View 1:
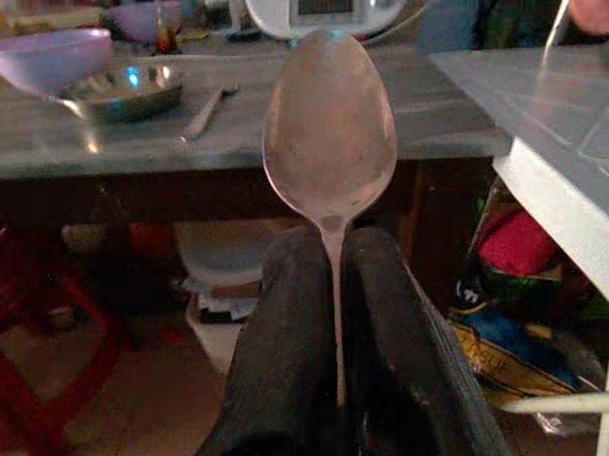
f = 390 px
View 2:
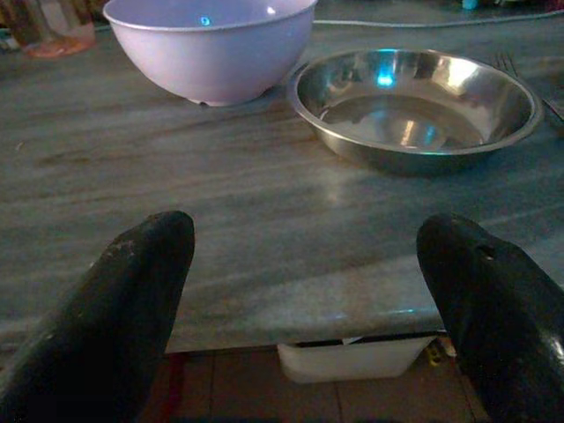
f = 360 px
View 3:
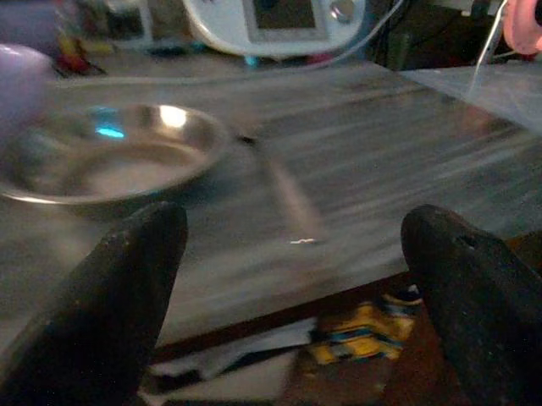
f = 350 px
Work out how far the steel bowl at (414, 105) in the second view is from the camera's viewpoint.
Approximately 23.9 centimetres.
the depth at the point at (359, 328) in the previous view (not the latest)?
Approximately 13.5 centimetres.
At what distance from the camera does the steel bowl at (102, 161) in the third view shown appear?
Approximately 24.3 centimetres.
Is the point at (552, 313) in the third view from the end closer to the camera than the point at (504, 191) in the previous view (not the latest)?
Nope.
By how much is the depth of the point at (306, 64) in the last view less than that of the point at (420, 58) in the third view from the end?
8.4 centimetres.
